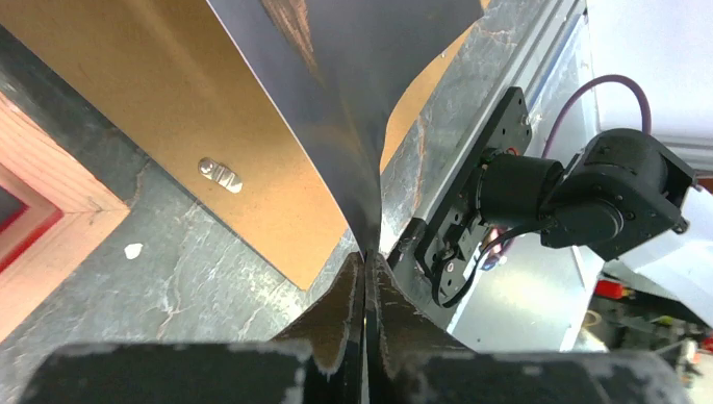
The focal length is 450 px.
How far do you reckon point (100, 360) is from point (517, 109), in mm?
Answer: 435
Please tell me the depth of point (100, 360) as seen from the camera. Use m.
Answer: 0.03
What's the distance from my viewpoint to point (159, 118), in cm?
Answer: 19
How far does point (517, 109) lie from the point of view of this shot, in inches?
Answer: 17
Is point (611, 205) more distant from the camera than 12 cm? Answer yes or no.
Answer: yes
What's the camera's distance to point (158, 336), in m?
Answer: 0.20
